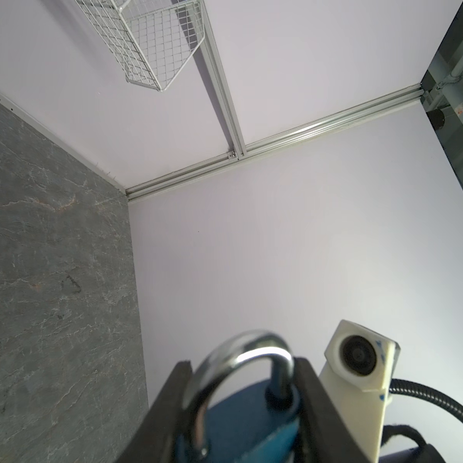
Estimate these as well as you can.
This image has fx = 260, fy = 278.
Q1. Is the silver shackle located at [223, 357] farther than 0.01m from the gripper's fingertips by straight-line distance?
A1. Yes

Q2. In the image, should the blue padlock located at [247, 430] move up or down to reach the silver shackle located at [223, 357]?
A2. Up

